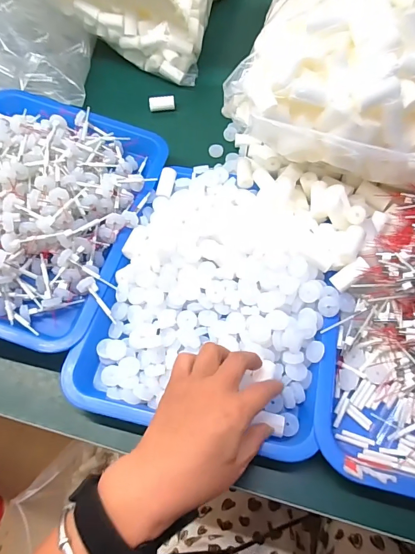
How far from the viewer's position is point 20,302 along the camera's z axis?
0.421 metres

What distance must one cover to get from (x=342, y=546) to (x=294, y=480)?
0.236m

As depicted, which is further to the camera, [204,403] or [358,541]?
[358,541]

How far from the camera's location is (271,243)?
0.441 metres

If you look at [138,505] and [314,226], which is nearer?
[138,505]

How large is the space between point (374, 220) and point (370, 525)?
30.6 centimetres

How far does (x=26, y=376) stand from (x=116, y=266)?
0.151 m

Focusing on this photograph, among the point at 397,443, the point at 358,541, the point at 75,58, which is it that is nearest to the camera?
the point at 397,443

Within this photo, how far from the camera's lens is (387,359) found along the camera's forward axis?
0.397 meters

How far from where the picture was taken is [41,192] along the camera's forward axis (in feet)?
1.369

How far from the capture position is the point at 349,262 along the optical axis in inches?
15.89

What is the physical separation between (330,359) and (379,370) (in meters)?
0.059

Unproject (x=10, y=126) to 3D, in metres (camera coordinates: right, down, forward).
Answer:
(-0.234, -0.179, 0.462)

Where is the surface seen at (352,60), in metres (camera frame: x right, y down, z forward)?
(0.142, -0.212, 0.380)

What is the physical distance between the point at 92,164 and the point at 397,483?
1.542 feet

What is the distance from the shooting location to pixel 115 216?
448 mm

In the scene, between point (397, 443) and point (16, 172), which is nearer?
point (397, 443)

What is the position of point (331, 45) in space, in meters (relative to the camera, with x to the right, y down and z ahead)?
(0.121, -0.226, 0.378)

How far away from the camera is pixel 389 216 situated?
1.437ft

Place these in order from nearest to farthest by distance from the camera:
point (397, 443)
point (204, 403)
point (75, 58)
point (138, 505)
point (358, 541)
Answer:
point (138, 505) → point (204, 403) → point (397, 443) → point (358, 541) → point (75, 58)

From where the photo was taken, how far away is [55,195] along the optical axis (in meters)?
0.409

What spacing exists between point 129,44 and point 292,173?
391mm

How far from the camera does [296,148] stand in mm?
427
